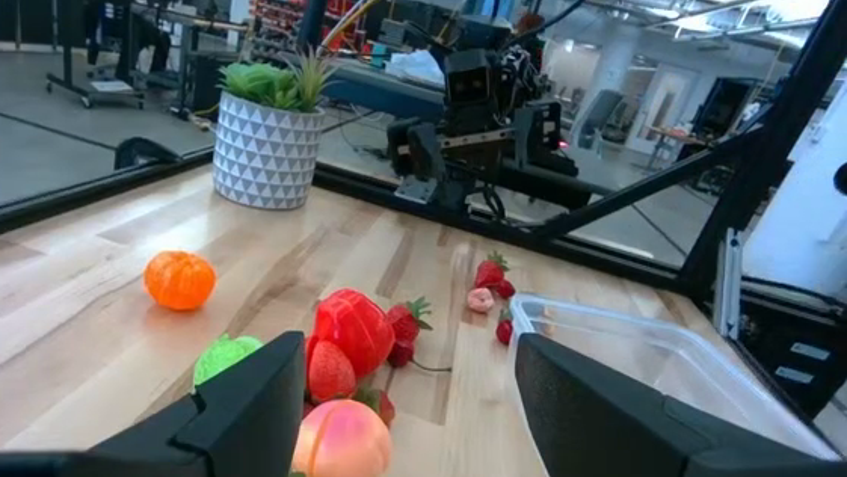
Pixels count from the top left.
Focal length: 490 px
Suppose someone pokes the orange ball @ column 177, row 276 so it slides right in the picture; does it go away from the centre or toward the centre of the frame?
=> toward the centre
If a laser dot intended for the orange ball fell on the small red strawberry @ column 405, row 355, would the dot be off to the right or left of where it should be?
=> right
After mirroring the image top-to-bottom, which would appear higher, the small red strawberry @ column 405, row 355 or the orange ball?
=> the small red strawberry
